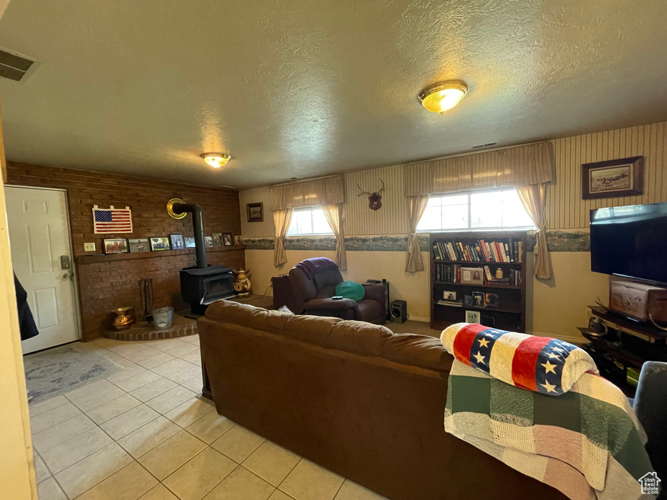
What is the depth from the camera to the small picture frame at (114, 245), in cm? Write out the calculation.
Edges: (103, 246), (127, 244)
Actual size parallel to the image plane ≈ 35.7 cm
Size in pixels = √((127 - 103)² + (246 - 244)²) = 24 px
Focal length ≈ 270 px
Depth = focal length × actual size / size in pixels = 270 × 35.7 / 24 = 401.6 cm
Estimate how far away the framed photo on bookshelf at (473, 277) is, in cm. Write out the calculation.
Edges: (460, 276), (483, 276)
Actual size parallel to the image plane ≈ 30.0 cm
Size in pixels = 483 - 460 = 23 px
Depth = focal length × actual size / size in pixels = 270 × 30.0 / 23 = 352.2 cm
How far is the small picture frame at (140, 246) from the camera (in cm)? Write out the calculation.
Edges: (128, 246), (149, 244)
Actual size parallel to the image plane ≈ 32.8 cm
Size in pixels = √((149 - 128)² + (246 - 244)²) = 21 px
Depth = focal length × actual size / size in pixels = 270 × 32.8 / 21 = 421.7 cm
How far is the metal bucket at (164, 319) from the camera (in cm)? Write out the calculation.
Edges: (163, 307), (163, 329)
Actual size parallel to the image plane ≈ 30.6 cm
Size in pixels = 329 - 307 = 22 px
Depth = focal length × actual size / size in pixels = 270 × 30.6 / 22 = 375.5 cm
